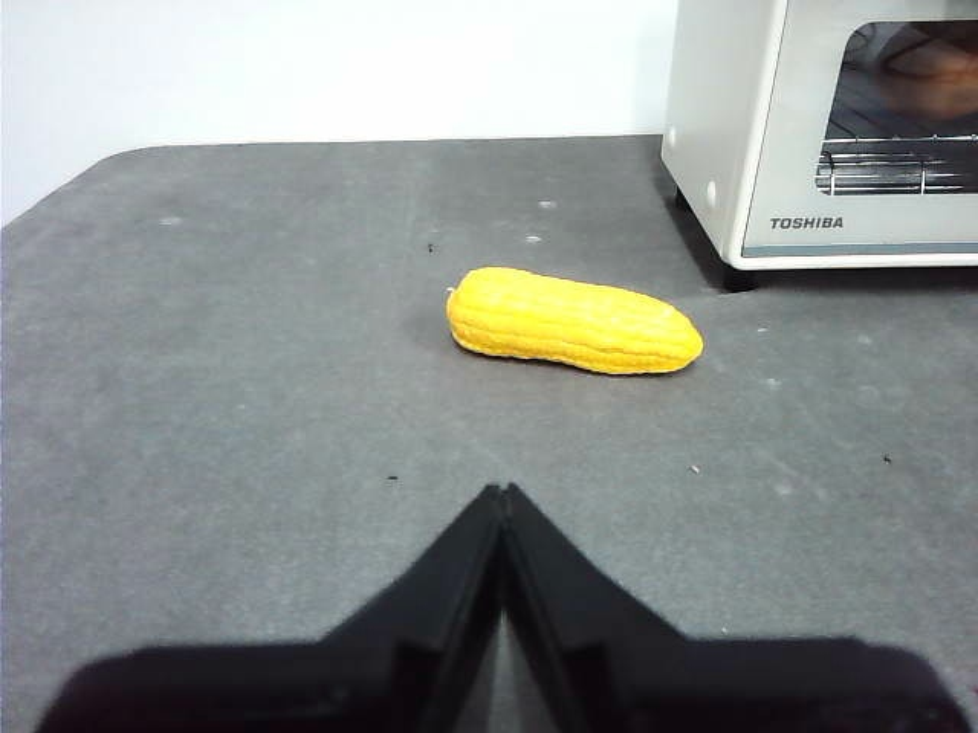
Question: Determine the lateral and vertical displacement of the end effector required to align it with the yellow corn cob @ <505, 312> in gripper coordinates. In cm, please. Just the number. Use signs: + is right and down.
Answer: 0.1, 2.7

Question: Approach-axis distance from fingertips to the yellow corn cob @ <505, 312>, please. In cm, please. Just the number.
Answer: 24.0

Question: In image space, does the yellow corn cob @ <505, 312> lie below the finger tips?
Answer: no

